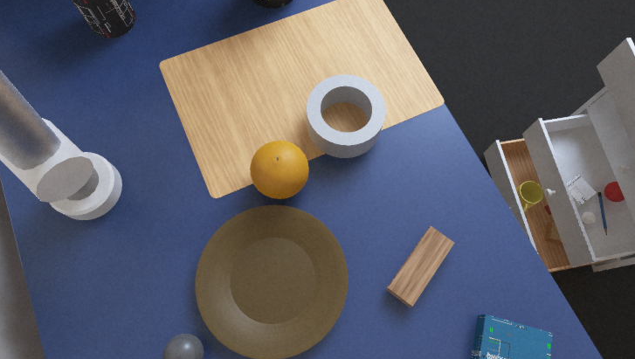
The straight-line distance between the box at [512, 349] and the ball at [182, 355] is 0.407 m.
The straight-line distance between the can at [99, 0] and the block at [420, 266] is 0.598 m.
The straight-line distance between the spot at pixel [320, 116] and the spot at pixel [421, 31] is 1.435 m.
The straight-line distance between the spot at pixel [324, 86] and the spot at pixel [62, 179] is 0.362 m.
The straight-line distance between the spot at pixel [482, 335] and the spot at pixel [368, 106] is 0.354 m.
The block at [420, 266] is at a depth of 0.599 m.
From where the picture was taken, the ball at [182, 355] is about 0.531 m away.
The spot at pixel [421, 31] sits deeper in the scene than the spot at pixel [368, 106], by 1.224 m.
